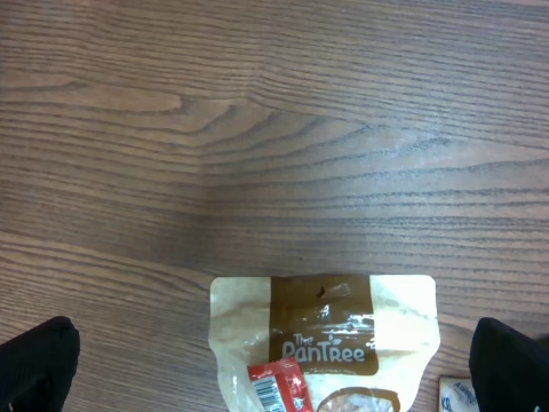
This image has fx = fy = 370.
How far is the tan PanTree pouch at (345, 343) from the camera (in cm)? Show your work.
Actual span: about 15.5 cm
Opposite edges: (209, 343), (438, 343)
Span in the image = 438 - 209 = 229 px
Depth = focal length * actual span / span in the image = 370 * 15.5 / 229 = 25.0 cm
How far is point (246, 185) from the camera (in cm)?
26.5
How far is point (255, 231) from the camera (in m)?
0.266
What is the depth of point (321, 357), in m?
0.241
